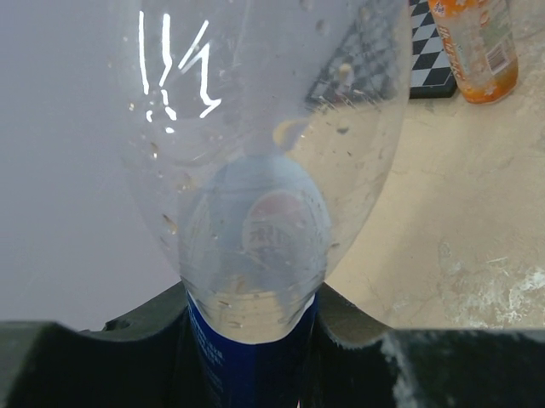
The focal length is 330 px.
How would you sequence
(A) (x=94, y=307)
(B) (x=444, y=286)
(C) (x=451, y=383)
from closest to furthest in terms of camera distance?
(C) (x=451, y=383), (B) (x=444, y=286), (A) (x=94, y=307)

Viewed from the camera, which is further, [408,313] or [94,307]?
[94,307]

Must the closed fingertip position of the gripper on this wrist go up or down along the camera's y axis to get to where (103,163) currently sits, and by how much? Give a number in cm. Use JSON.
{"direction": "up", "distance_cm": 9.3}

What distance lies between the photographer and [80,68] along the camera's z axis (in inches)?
18.84

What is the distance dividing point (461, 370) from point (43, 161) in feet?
1.907

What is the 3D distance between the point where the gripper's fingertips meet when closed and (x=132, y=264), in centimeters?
50.9

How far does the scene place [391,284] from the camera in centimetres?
39.7

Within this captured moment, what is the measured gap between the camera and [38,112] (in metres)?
0.464

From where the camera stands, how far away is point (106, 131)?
51.6cm

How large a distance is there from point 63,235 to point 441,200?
55.4cm

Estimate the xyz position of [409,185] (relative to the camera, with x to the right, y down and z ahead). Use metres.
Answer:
(0.180, -0.029, 0.453)

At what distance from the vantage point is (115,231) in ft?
1.833

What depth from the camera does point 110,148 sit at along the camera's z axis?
524 mm

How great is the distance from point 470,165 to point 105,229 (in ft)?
1.814

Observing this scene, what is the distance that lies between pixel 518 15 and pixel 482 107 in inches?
6.69

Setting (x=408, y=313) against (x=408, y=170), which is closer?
(x=408, y=313)

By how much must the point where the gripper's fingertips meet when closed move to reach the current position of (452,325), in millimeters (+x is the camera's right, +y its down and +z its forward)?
(185, 97, 185)

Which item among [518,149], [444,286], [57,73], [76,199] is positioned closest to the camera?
[444,286]

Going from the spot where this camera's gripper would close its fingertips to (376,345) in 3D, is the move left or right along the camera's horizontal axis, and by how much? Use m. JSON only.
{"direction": "right", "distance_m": 0.021}

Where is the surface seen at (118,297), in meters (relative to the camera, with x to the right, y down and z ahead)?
(-0.283, 0.161, 0.585)

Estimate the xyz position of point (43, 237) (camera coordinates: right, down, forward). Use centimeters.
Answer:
(-35.8, 4.7, 50.2)

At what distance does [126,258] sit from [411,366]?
0.615 m

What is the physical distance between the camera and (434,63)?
51.5cm

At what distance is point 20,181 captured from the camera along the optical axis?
470 millimetres

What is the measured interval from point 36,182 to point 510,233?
0.617 metres

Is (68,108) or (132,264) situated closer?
(68,108)

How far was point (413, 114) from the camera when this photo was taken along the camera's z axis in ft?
1.693
